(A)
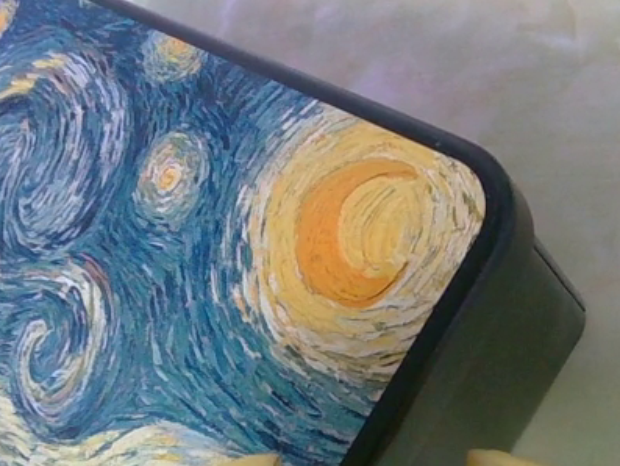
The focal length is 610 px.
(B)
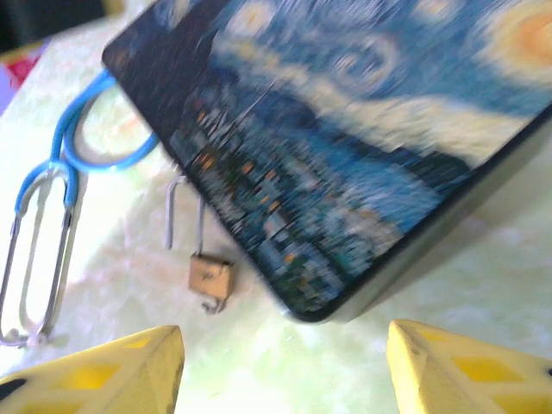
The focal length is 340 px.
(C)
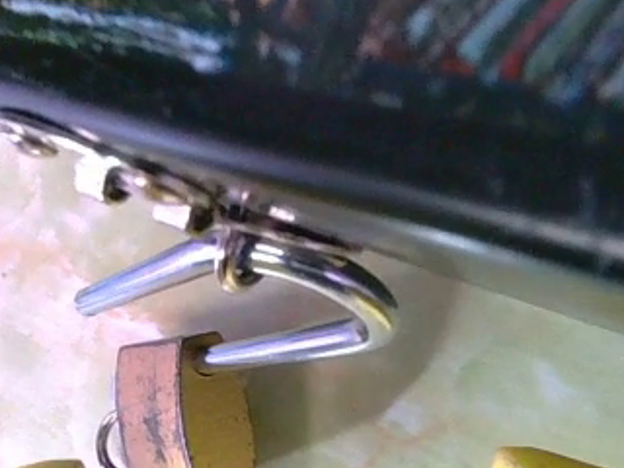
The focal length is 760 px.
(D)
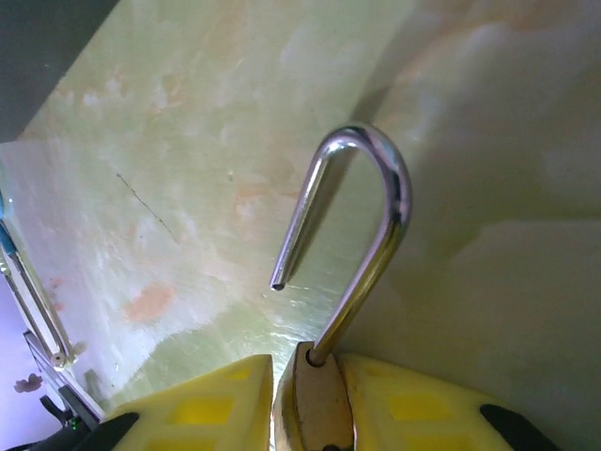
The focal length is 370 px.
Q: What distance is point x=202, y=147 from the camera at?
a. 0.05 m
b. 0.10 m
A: b. 0.10 m
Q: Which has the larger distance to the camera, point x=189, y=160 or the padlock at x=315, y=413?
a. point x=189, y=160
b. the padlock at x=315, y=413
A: a. point x=189, y=160
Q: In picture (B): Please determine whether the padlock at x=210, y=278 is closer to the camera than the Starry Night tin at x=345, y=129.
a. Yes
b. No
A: b. No
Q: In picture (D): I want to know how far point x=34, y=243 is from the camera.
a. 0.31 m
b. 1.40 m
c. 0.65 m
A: a. 0.31 m
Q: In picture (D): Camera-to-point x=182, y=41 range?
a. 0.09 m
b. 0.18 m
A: a. 0.09 m
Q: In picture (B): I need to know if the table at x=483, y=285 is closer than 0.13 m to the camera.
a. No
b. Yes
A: a. No
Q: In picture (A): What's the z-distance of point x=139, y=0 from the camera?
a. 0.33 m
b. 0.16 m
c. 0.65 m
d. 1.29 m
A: a. 0.33 m
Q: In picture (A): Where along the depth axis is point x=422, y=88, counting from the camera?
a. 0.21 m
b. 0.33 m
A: a. 0.21 m
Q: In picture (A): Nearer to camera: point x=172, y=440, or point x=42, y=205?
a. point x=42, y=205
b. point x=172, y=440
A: b. point x=172, y=440
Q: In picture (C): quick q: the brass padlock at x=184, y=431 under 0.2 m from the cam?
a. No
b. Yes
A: b. Yes
